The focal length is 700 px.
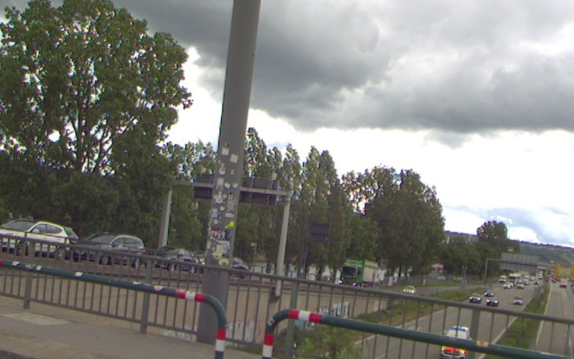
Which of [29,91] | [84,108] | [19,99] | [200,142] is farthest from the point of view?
[200,142]

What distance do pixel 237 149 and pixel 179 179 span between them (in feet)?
191

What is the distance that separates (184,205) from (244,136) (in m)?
56.6

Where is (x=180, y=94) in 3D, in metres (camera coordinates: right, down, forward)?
(-8.29, -6.20, 54.45)

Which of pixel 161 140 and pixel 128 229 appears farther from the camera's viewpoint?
pixel 128 229

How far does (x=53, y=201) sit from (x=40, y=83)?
7.77 m

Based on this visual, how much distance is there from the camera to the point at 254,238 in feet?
249

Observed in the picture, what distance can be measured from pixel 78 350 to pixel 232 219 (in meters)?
2.66

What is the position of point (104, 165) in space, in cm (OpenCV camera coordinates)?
(-1334, -99, 5081)

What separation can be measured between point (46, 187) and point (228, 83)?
5073 centimetres

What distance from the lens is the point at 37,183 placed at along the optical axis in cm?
5504

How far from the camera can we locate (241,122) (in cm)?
930

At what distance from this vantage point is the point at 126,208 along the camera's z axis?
52.0 m

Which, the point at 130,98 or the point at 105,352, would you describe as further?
the point at 130,98

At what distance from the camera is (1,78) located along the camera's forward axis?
48391 mm

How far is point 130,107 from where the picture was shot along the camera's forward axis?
51.1 meters

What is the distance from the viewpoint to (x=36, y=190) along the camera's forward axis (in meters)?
54.6

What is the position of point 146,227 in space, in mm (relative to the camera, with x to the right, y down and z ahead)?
(-12809, 4163, 63135)

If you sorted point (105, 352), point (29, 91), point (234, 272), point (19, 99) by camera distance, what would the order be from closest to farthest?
point (105, 352) < point (234, 272) < point (29, 91) < point (19, 99)

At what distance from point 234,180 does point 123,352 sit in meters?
2.64

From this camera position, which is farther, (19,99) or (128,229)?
(128,229)

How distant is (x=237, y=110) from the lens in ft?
30.4

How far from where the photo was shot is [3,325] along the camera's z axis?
848 centimetres
